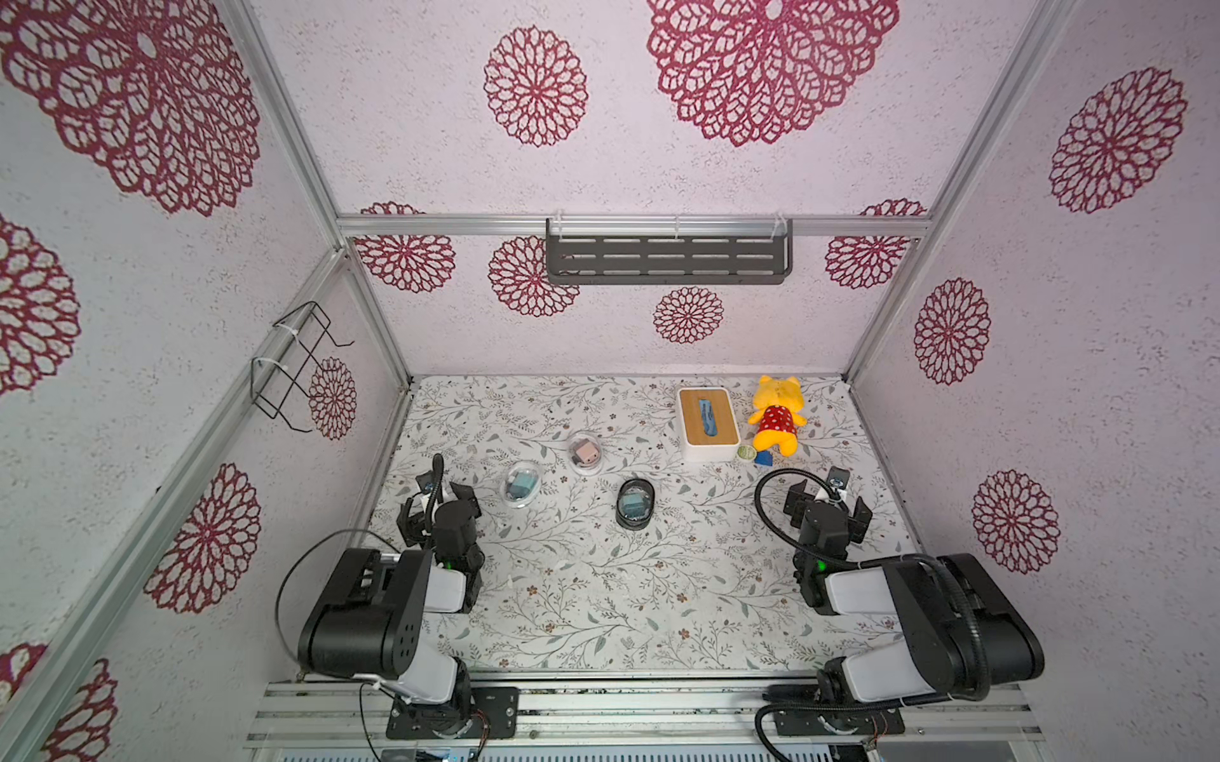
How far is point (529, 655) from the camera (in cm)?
81.6
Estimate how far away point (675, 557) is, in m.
0.927
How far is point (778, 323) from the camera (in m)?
1.169
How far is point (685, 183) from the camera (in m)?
0.905
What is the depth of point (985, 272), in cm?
84.6
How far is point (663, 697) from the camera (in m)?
0.789
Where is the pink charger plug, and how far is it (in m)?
(586, 451), 1.060 m
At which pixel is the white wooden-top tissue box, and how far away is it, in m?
(708, 423), 1.104 m
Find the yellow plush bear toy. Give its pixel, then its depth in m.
(779, 418), 1.062 m
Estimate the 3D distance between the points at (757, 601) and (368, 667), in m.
0.665
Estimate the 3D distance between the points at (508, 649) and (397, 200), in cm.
86.4
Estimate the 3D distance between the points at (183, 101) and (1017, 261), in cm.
125.5
